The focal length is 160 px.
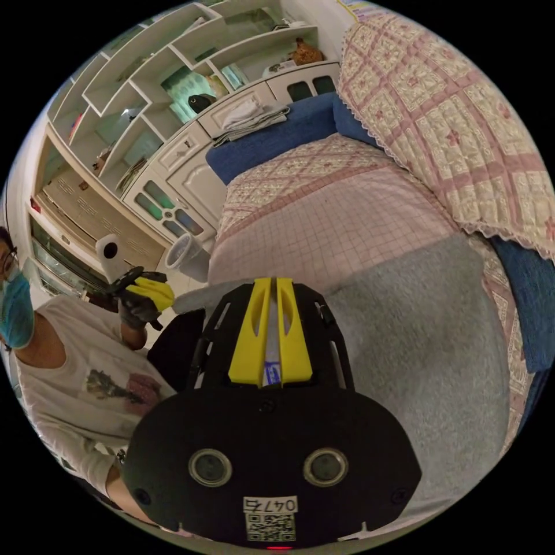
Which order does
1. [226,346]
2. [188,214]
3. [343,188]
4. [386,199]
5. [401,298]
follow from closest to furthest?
[226,346]
[401,298]
[386,199]
[343,188]
[188,214]

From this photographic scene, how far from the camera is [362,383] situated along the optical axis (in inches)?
6.90

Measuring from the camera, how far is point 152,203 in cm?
114.1

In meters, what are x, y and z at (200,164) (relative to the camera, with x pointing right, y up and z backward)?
(-0.617, 0.915, -0.968)

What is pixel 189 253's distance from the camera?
46.86 inches

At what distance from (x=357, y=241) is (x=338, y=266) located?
0.063 m

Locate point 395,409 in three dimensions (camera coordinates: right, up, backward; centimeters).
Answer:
(14.7, -16.3, -13.7)

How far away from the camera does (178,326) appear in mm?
391

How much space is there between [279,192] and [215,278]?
0.339m

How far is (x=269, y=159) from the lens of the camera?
0.685 m

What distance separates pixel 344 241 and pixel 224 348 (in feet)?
0.932

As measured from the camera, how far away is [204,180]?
1.093 m

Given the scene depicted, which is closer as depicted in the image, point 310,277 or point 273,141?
point 310,277

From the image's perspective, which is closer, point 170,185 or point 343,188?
point 343,188

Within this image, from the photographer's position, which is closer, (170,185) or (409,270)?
(409,270)

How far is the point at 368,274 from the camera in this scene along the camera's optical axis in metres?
0.235

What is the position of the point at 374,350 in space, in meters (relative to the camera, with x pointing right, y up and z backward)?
(0.127, -0.091, -0.186)

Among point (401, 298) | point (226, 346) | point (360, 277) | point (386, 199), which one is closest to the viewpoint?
point (226, 346)

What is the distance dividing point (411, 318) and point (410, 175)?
37.3 cm

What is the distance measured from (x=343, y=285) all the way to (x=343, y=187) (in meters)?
0.278

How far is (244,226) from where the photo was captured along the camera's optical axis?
0.463 meters

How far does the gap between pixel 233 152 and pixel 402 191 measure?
0.769m

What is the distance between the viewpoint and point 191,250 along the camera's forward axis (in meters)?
1.195
